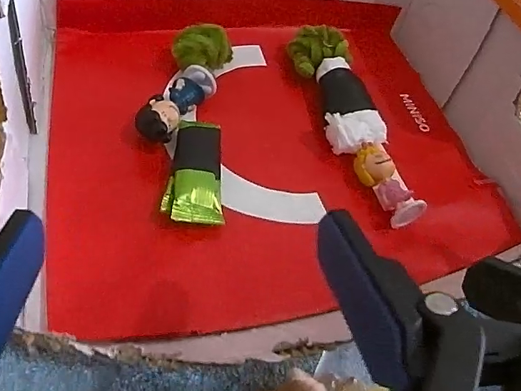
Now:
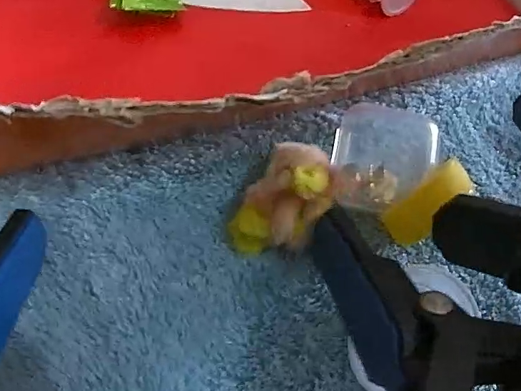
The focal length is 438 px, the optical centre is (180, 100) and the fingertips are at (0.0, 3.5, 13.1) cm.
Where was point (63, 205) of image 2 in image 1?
[110, 381]
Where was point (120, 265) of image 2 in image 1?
out of view
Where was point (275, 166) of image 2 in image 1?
out of view
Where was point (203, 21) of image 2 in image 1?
[239, 227]
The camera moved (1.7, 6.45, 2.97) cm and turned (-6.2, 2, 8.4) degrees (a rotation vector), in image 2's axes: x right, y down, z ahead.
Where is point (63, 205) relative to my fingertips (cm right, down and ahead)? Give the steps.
Match in image 1: (110, 381)
Lens distortion: too large to triangulate
Estimated depth ≈ 12.2 cm
Right of the camera ≈ -3.4 cm
Down from the camera ≈ 3.1 cm
From the fingertips = (right, down, depth) - fingertips = (-3.4, 3.1, 12.2) - (0.0, 3.5, 13.1) = (-3.4, -0.4, -0.9) cm
Is that point where the fingertips would close? maybe
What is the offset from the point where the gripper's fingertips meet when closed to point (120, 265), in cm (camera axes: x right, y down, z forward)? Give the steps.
Match in image 1: out of view, so can't triangulate
Estimated depth ≈ 11.3 cm
Right of the camera ≈ -1.6 cm
Down from the camera ≈ 4.5 cm
From the fingertips = (right, down, depth) - fingertips = (-1.6, 4.5, 11.3) - (0.0, 3.5, 13.1) = (-1.6, 1.0, -1.8) cm
Is that point where the fingertips would close? yes
